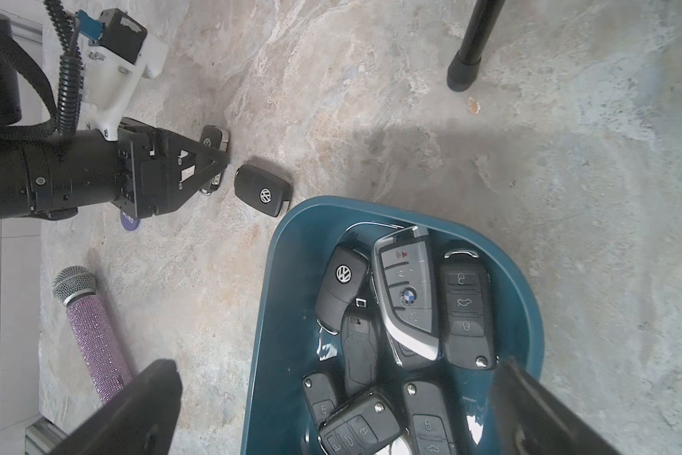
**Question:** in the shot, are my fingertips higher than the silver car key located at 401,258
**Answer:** no

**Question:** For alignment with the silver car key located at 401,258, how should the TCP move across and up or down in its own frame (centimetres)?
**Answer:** right 4.6, down 5.1

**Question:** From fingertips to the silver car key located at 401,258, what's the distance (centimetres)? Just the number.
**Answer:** 13.4

